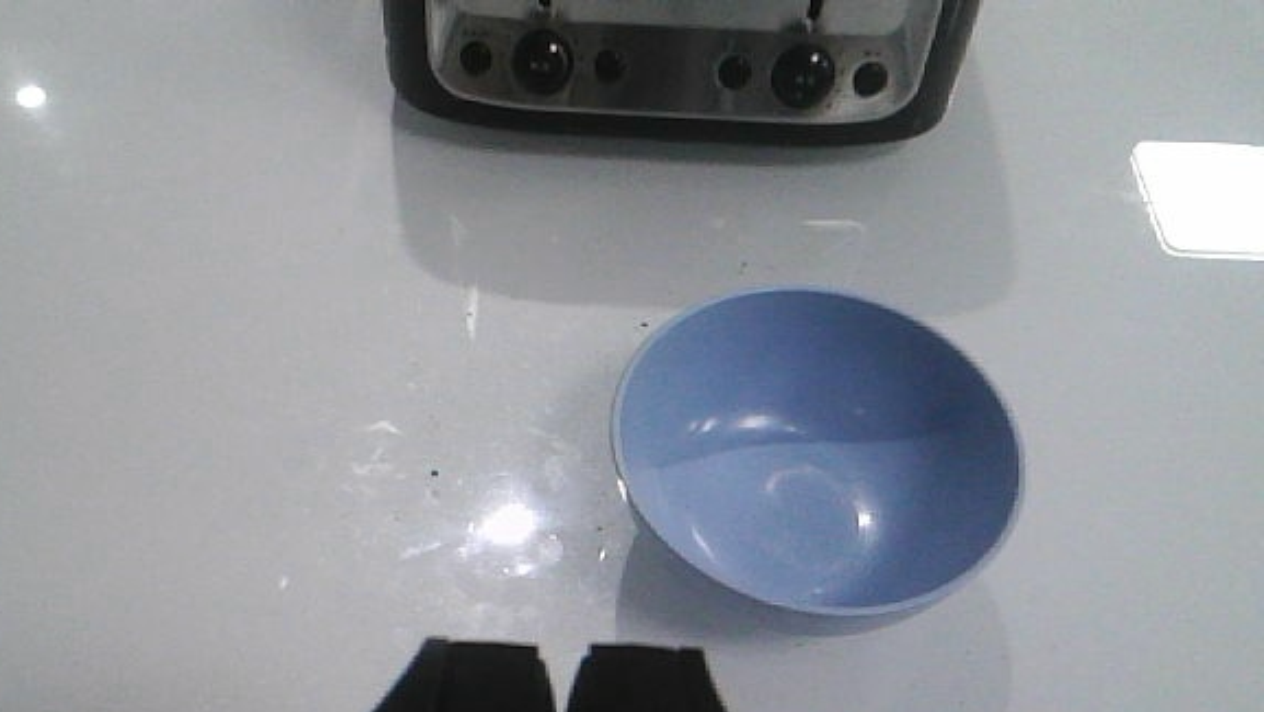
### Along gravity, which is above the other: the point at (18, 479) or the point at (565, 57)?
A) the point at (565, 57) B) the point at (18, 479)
A)

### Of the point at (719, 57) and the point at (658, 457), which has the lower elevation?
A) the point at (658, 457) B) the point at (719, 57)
A)

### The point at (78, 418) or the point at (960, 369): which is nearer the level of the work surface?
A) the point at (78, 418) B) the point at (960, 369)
A)

